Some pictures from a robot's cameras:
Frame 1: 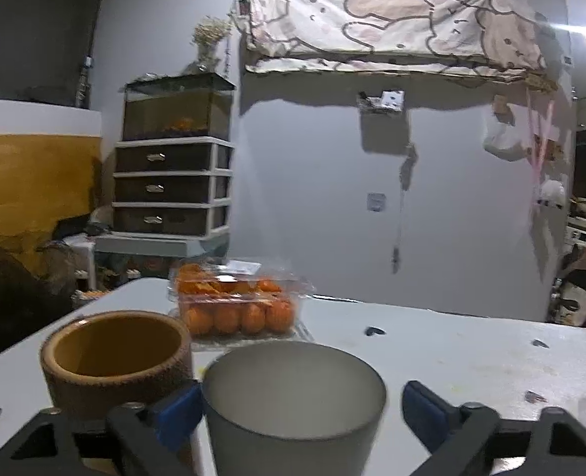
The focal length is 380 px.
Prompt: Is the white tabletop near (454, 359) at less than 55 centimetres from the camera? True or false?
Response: True.

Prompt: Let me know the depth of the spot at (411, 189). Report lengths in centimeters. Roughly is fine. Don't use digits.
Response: One hundred eleven centimetres.

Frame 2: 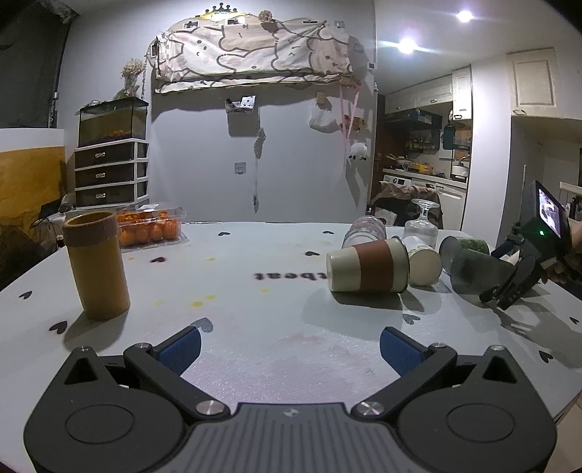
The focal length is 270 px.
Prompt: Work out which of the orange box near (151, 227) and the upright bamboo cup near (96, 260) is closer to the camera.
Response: The upright bamboo cup.

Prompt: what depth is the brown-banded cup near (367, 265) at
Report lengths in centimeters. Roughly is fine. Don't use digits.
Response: Thirty-four centimetres.

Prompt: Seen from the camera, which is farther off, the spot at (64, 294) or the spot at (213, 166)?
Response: The spot at (213, 166).

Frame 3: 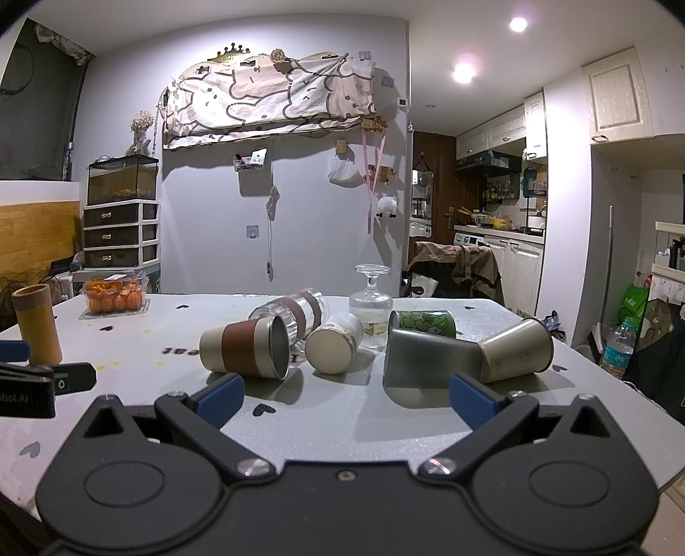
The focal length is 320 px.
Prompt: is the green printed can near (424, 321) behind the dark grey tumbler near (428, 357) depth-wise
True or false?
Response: True.

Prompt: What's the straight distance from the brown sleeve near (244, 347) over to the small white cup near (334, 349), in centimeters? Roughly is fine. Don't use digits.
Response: Eleven centimetres.

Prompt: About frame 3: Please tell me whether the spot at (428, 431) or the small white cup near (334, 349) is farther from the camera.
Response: The small white cup near (334, 349).

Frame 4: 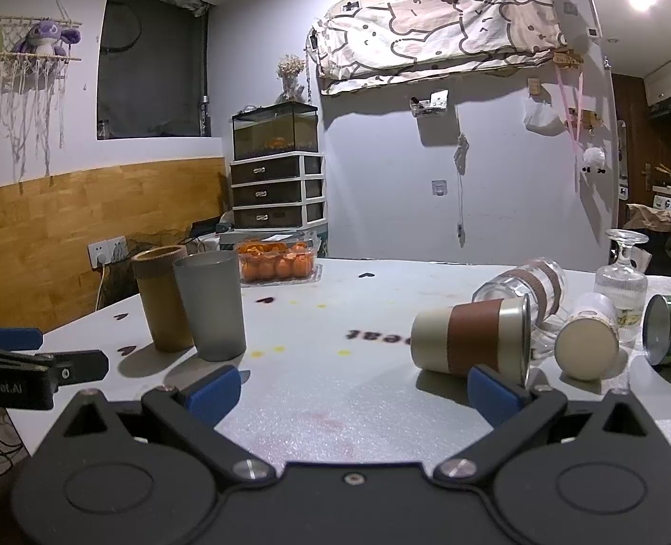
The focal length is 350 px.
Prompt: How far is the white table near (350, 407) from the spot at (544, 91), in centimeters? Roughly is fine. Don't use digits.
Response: One hundred twenty-one centimetres.

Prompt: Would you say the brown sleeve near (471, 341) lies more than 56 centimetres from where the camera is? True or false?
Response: False.

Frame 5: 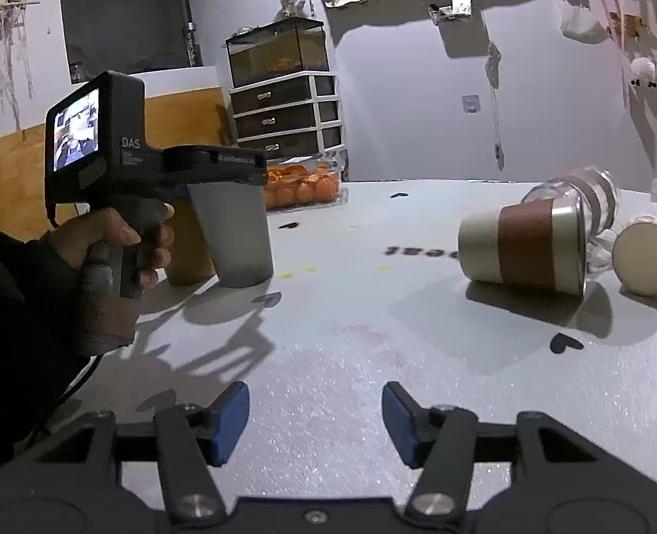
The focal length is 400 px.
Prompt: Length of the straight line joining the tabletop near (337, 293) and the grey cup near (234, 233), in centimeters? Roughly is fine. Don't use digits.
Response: Twelve centimetres.

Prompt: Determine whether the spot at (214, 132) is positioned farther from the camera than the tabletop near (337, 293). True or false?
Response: True.

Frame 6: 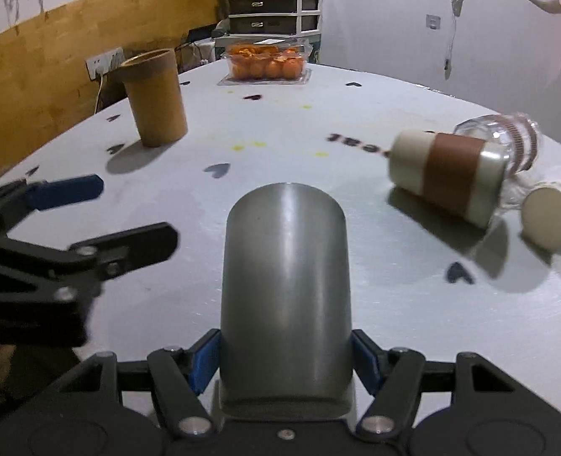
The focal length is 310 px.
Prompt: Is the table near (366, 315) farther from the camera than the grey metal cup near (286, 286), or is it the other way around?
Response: The table.

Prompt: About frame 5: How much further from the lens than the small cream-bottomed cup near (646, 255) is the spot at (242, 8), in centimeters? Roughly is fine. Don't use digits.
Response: One hundred twelve centimetres.

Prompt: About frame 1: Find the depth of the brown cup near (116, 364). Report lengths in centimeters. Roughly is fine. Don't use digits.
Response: Eighteen centimetres.

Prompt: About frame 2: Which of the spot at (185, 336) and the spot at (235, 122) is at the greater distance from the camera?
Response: The spot at (235, 122).

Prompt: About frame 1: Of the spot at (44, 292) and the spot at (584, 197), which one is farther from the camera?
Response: The spot at (584, 197).

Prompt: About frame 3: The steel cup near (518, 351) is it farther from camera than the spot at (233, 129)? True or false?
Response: False.

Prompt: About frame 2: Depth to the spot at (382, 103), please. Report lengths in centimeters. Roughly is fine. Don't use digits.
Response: Three hundred one centimetres.

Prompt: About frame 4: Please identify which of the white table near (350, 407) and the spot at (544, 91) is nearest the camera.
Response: The white table near (350, 407).

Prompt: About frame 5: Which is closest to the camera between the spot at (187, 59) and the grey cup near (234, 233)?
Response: The grey cup near (234, 233).

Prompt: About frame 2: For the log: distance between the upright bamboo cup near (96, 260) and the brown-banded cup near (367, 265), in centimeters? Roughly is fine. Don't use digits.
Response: Thirty-three centimetres.

